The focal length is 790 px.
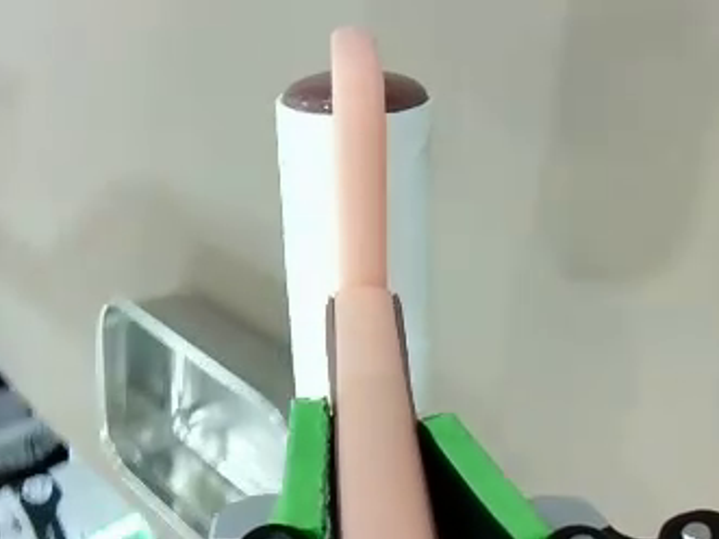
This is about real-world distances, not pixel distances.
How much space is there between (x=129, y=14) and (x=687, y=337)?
40.2 centimetres

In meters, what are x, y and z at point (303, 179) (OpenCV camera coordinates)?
(-0.014, -0.023, 0.200)

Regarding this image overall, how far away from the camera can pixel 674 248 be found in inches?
10.83

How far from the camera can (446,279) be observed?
0.352m

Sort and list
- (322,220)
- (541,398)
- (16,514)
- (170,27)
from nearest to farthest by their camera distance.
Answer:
1. (322,220)
2. (541,398)
3. (170,27)
4. (16,514)

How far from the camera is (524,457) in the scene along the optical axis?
341 millimetres

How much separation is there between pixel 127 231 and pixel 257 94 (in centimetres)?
17.7

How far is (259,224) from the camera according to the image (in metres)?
0.435

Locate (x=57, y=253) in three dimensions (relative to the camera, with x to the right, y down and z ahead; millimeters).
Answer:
(-254, -13, 630)

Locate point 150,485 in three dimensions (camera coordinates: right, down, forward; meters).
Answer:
(-0.134, 0.139, 0.482)

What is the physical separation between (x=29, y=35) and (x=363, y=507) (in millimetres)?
607

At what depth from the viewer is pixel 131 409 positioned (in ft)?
1.660

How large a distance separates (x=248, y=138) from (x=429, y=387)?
0.562ft

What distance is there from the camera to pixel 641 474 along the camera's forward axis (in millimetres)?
301

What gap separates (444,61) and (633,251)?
0.379 ft

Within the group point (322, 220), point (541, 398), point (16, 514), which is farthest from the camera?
point (16, 514)

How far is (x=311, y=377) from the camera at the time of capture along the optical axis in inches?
8.74

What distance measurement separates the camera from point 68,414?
68.1 centimetres

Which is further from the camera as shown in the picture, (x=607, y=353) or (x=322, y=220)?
(x=607, y=353)

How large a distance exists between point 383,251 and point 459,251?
0.168m

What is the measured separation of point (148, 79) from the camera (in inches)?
19.21

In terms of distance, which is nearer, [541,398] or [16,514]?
[541,398]
